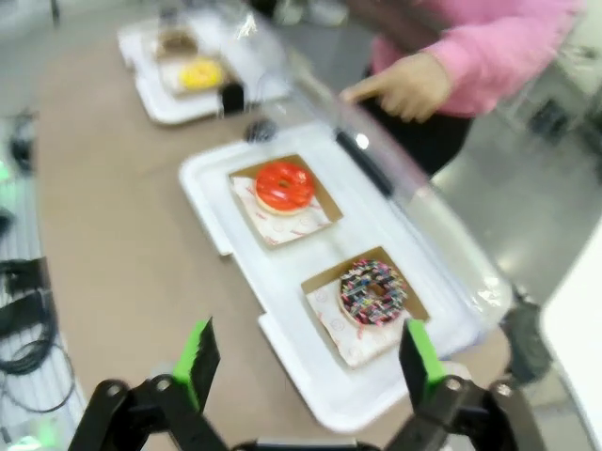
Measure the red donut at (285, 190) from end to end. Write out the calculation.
Physical span ≈ 8.9 cm
Opposite edges: (255, 188), (313, 188)
Span in the image = 313 − 255 = 58 px
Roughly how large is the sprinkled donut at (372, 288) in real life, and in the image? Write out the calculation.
Physical span ≈ 9.1 cm
Opposite edges: (374, 260), (374, 325)
Span in the image = 325 − 260 = 65 px
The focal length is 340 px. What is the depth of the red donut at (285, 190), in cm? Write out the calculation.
Depth = focal length × physical span / span in the image = 340 × 8.9 / 58 = 52.2 cm
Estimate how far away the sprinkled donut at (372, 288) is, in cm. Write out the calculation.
Depth = focal length × physical span / span in the image = 340 × 9.1 / 65 = 47.6 cm
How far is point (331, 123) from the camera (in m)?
0.384
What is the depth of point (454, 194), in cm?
195.2
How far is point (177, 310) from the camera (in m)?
0.423
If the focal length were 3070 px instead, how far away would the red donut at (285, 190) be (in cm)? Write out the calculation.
Depth = focal length × physical span / span in the image = 3070 × 8.9 / 58 = 471.1 cm
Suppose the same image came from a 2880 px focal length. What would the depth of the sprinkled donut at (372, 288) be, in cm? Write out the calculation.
Depth = focal length × physical span / span in the image = 2880 × 9.1 / 65 = 403.2 cm
